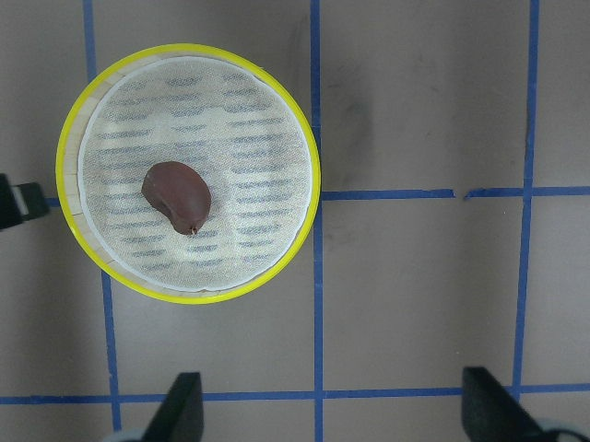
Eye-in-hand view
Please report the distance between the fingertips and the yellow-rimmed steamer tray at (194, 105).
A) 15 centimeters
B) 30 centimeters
B
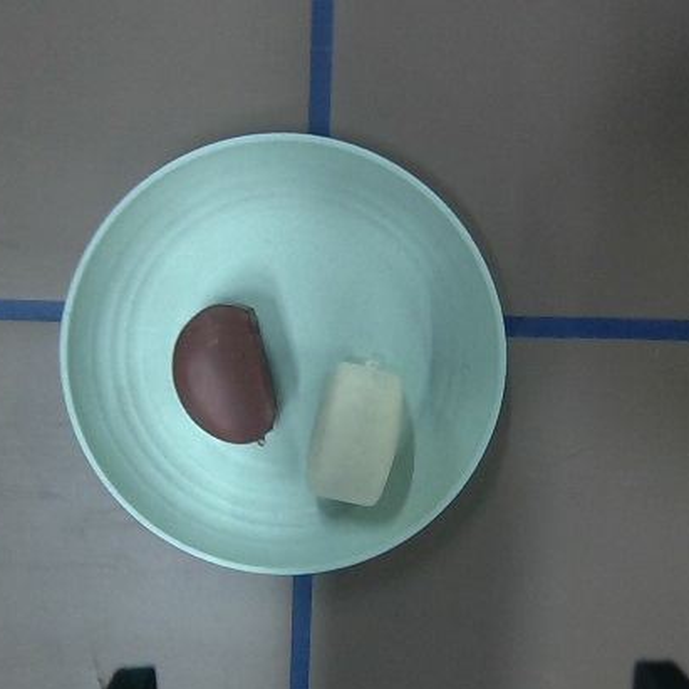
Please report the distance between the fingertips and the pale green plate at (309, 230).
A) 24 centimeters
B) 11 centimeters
A
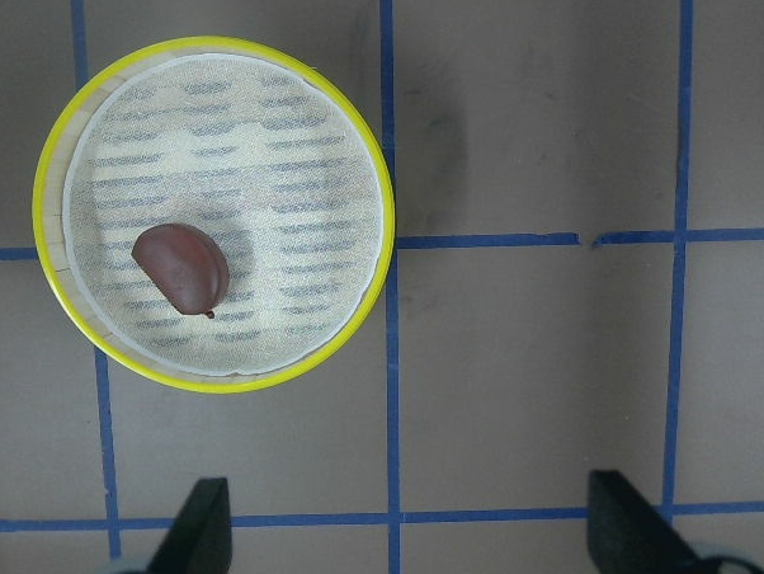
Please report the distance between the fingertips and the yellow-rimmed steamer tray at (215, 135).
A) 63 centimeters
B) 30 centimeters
B
